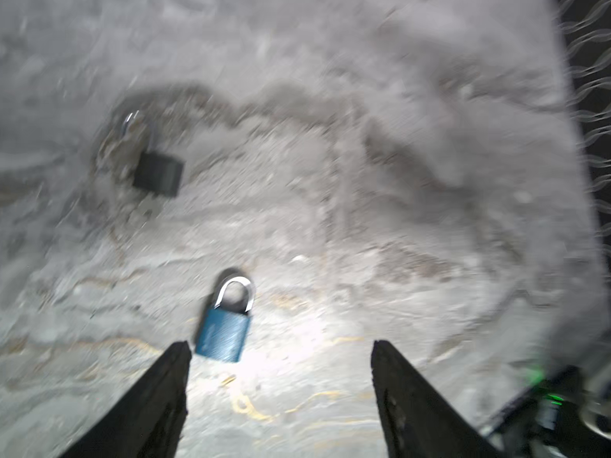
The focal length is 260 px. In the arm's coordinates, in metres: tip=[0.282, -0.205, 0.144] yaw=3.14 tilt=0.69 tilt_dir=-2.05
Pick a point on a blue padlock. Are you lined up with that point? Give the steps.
Blue padlock: at (220, 343)
Spot straight below the gripper: (222, 297)
Error right in the picture: about -0.002 m
Error up in the picture: about -0.031 m
Picture right, in the arm's axes = (cos(yaw), sin(yaw)) = (cos(3.14), sin(3.14)) = (-1.000, 0.002)
Picture up, in the arm's axes = (-sin(yaw), cos(yaw)) = (-0.002, -1.000)
Move = error right * picture right + error up * picture up = -0.002 * (-1.000, 0.002) + (-0.031) * (-0.002, -1.000) = (0.002, 0.031) m
Goal = tip + move = (0.282, -0.205) + (0.002, 0.031) = (0.284, -0.174) m
Distance to move = sqrt(0.002^2 + 0.031^2) = 0.031 m
Lined up (within 0.02 m)? 0.031 >= 0.02, so no
